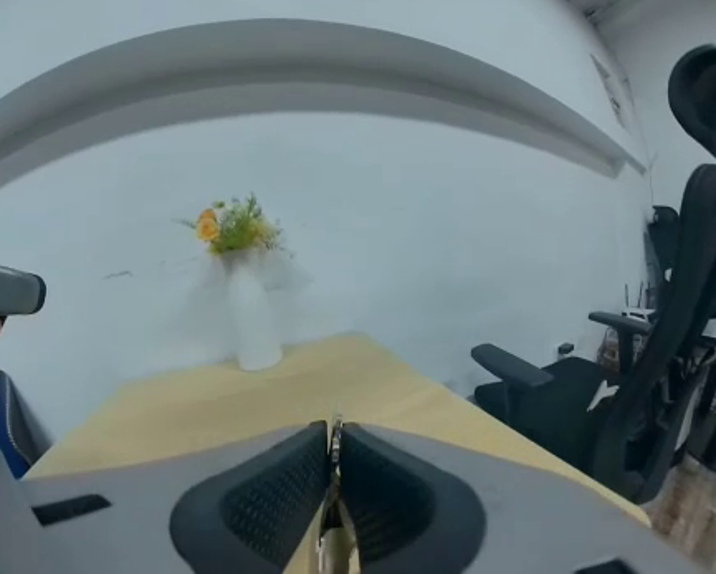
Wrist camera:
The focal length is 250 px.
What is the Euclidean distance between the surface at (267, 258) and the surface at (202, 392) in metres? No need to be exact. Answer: I get 0.32 m.
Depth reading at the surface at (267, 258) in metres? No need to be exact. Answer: The surface at (267, 258) sits about 0.55 m away.
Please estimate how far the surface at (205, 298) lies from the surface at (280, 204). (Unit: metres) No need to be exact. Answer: ~0.28 m
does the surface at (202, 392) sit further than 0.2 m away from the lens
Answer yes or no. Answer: Yes.
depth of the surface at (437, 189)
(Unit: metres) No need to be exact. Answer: About 0.71 m.
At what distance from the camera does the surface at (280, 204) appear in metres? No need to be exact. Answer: Close to 0.55 m.
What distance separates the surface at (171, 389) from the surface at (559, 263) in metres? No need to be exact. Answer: It comes to 1.42 m.
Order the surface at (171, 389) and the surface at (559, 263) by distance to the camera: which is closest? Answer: I'd say the surface at (171, 389).
